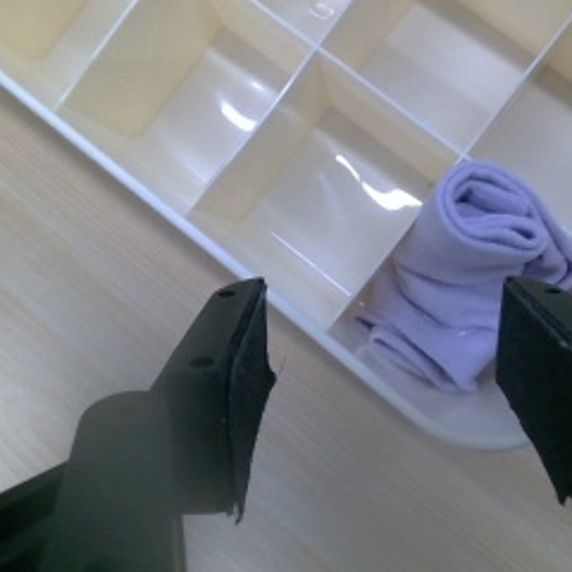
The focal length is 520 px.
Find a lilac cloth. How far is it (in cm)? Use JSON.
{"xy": [485, 237], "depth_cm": 13.6}
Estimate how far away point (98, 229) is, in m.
0.22
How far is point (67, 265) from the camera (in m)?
0.22
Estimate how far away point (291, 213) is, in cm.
20.7
